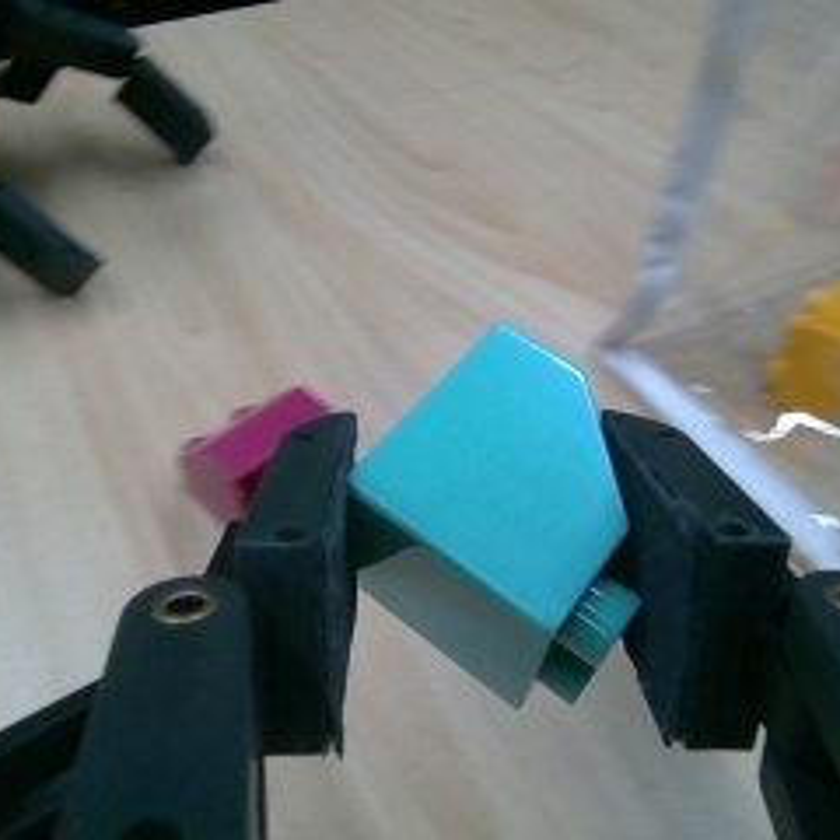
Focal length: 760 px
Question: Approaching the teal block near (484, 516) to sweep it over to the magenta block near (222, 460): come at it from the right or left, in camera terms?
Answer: right

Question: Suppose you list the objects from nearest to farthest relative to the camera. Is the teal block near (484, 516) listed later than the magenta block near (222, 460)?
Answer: no

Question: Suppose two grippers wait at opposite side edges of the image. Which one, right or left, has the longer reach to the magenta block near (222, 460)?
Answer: right

